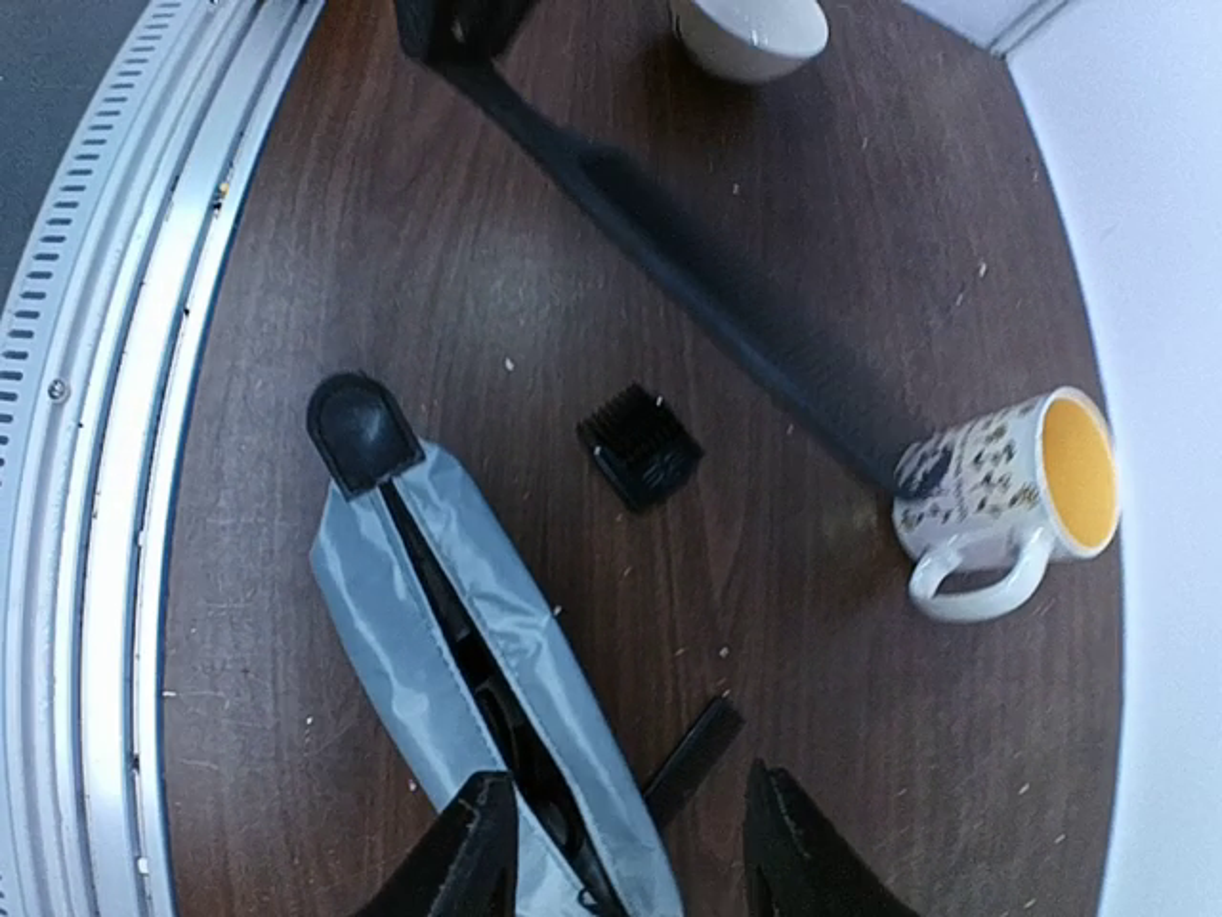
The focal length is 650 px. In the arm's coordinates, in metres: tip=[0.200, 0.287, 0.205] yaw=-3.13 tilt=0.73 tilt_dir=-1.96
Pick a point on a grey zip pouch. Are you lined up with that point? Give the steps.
Grey zip pouch: pixel (476, 631)
Going straight down, the gripper lands at: (513, 706)
Offset right in the image ≈ -0.013 m
Offset up in the image ≈ 0.024 m
Image right, in the arm's axes = (cos(yaw), sin(yaw)) = (cos(-3.13), sin(-3.13)) = (-1.000, -0.012)
Image up, in the arm's axes = (-sin(yaw), cos(yaw)) = (0.012, -1.000)
Move = offset right × image right + offset up × image up = -0.013 × (-1.000, -0.012) + 0.024 × (0.012, -1.000) = (0.013, -0.024) m
New position = tip + move = (0.200, 0.287) + (0.013, -0.024) = (0.213, 0.263) m
Distance to move = √(0.013² + (-0.024)²) = 0.027 m
Lined up (within 0.02 m)? 0.027 ≥ 0.02, so no
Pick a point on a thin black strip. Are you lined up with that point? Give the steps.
Thin black strip: pixel (692, 747)
Going straight down, the gripper lands at: (513, 706)
Offset right in the image ≈ 0.102 m
Offset up in the image ≈ -0.039 m
Image right, in the arm's axes = (cos(yaw), sin(yaw)) = (cos(-3.13), sin(-3.13)) = (-1.000, -0.012)
Image up, in the arm's axes = (-sin(yaw), cos(yaw)) = (0.012, -1.000)
Move = offset right × image right + offset up × image up = 0.102 × (-1.000, -0.012) + (-0.039) × (0.012, -1.000) = (-0.102, 0.038) m
New position = tip + move = (0.200, 0.287) + (-0.102, 0.038) = (0.098, 0.325) m
Distance to move = √((-0.102)² + 0.038²) = 0.109 m
Lined up (within 0.02 m)? 0.109 ≥ 0.02, so no
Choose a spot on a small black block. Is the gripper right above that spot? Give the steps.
Small black block: pixel (640, 446)
Going straight down, the gripper lands at: (513, 706)
Offset right in the image ≈ 0.073 m
Offset up in the image ≈ 0.111 m
Image right, in the arm's axes = (cos(yaw), sin(yaw)) = (cos(-3.13), sin(-3.13)) = (-1.000, -0.012)
Image up, in the arm's axes = (-sin(yaw), cos(yaw)) = (0.012, -1.000)
Move = offset right × image right + offset up × image up = 0.073 × (-1.000, -0.012) + 0.111 × (0.012, -1.000) = (-0.072, -0.112) m
New position = tip + move = (0.200, 0.287) + (-0.072, -0.112) = (0.128, 0.175) m
Distance to move = √((-0.072)² + (-0.112)²) = 0.133 m
Lined up (within 0.02 m)? 0.133 ≥ 0.02, so no
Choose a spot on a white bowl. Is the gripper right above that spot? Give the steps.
White bowl: pixel (749, 29)
Going straight down, the gripper lands at: (513, 706)
Offset right in the image ≈ 0.138 m
Offset up in the image ≈ 0.380 m
Image right, in the arm's axes = (cos(yaw), sin(yaw)) = (cos(-3.13), sin(-3.13)) = (-1.000, -0.012)
Image up, in the arm's axes = (-sin(yaw), cos(yaw)) = (0.012, -1.000)
Move = offset right × image right + offset up × image up = 0.138 × (-1.000, -0.012) + 0.380 × (0.012, -1.000) = (-0.133, -0.382) m
New position = tip + move = (0.200, 0.287) + (-0.133, -0.382) = (0.067, -0.095) m
Distance to move = √((-0.133)² + (-0.382)²) = 0.404 m
Lined up (within 0.02 m)? 0.404 ≥ 0.02, so no
